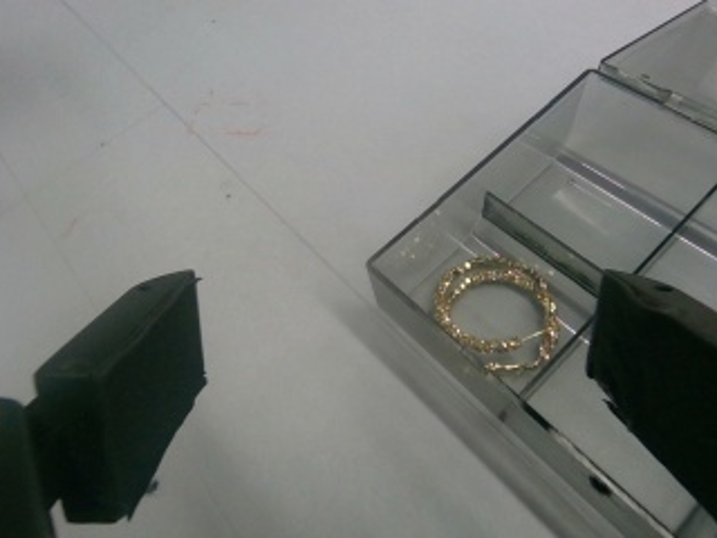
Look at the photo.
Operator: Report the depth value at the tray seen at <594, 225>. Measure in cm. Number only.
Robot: 20.5
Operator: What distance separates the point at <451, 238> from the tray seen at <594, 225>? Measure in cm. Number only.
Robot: 6.2
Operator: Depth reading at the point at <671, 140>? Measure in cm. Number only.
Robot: 21.8
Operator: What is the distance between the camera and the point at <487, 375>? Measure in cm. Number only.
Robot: 13.9
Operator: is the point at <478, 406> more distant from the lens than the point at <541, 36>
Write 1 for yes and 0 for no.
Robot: 0
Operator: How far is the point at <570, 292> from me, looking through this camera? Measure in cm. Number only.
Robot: 19.0
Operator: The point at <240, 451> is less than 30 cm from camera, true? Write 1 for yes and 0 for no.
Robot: 1
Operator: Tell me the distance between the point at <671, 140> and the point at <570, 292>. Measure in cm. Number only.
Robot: 9.2
